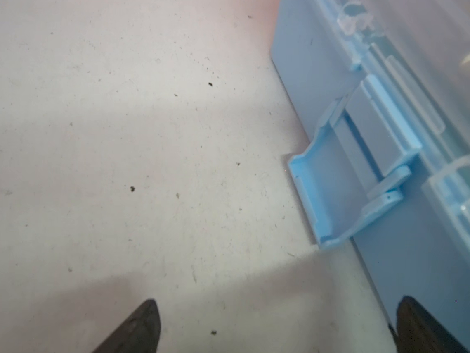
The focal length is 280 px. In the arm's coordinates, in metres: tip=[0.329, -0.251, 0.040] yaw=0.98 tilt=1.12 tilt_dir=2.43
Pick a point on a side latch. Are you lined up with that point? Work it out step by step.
Side latch: at (340, 191)
Spot straight below the gripper: (257, 331)
Offset right in the picture ≈ 0.033 m
Offset up in the picture ≈ 0.052 m
Picture right, in the arm's axes = (cos(yaw), sin(yaw)) = (cos(0.98), sin(0.98)) = (0.557, 0.830)
Picture up, in the arm's axes = (-sin(yaw), cos(yaw)) = (-0.830, 0.557)
Move = offset right * picture right + offset up * picture up = 0.033 * (0.557, 0.830) + 0.052 * (-0.830, 0.557) = (-0.025, 0.056) m
New position = tip + move = (0.329, -0.251) + (-0.025, 0.056) = (0.304, -0.195) m
Length of the move = sqrt((-0.025)^2 + 0.056^2) = 0.061 m
Lined up (within 0.02 m)? 0.061 >= 0.02, so no
